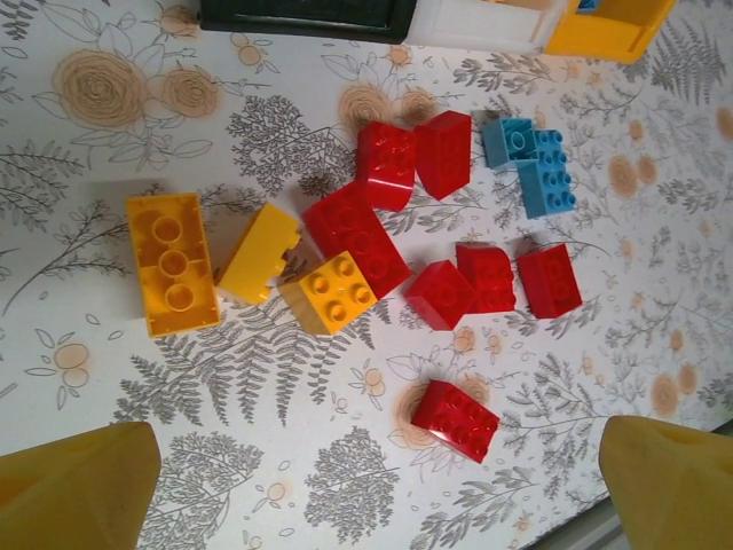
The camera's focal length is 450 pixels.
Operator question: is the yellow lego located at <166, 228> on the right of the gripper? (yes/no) No.
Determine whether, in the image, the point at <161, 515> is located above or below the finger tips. Below.
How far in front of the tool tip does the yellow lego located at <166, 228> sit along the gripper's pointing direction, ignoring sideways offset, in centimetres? Roughly 12.7 cm.
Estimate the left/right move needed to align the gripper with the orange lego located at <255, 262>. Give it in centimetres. 5.7 cm to the left.
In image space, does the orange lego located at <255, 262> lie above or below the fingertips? Above.
